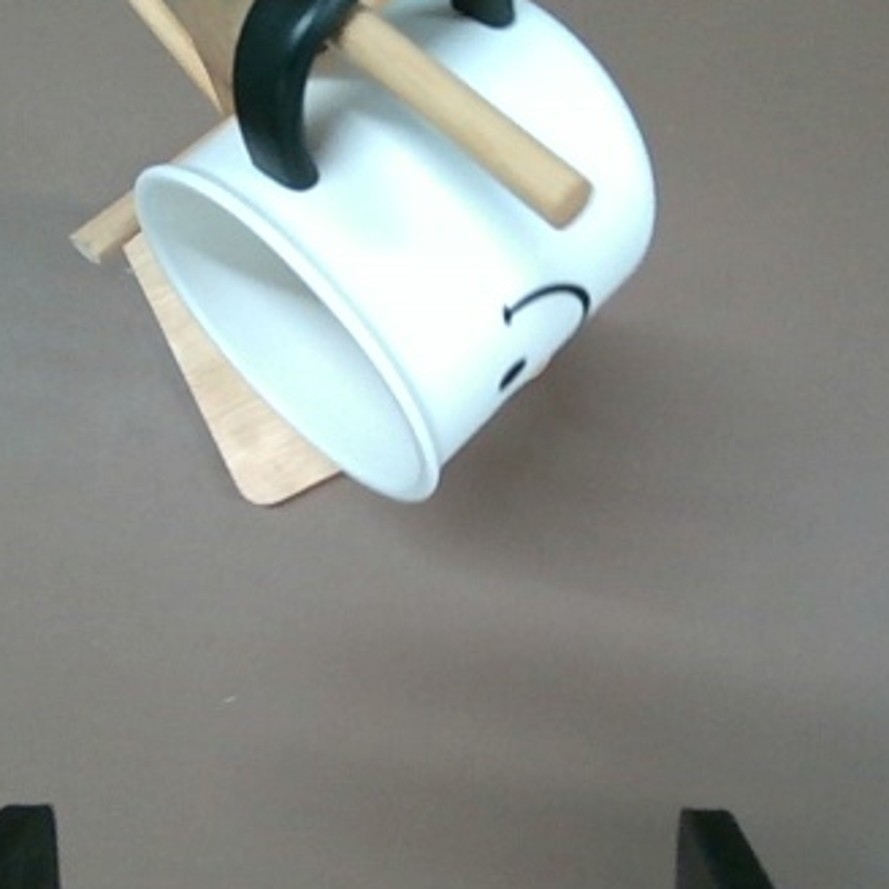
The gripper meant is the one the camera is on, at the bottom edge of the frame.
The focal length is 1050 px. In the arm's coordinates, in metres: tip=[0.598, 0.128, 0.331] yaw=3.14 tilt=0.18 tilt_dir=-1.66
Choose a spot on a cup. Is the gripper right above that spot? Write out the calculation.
Cup: at (426, 258)
Going straight down, the gripper lands at: (405, 667)
Gap right in the image ≈ 0.012 m
Gap up in the image ≈ 0.108 m
Image right, in the arm's axes = (cos(yaw), sin(yaw)) = (cos(3.14), sin(3.14)) = (-1.000, 0.002)
Image up, in the arm's axes = (-sin(yaw), cos(yaw)) = (-0.002, -1.000)
Move = gap right × image right + gap up × image up = 0.012 × (-1.000, 0.002) + 0.108 × (-0.002, -1.000) = (-0.012, -0.108) m
Target = tip + move = (0.598, 0.128) + (-0.012, -0.108) = (0.586, 0.020) m
Length of the move = √((-0.012)² + (-0.108)²) = 0.109 m
Lined up (within 0.02 m)? 0.109 ≥ 0.02, so no
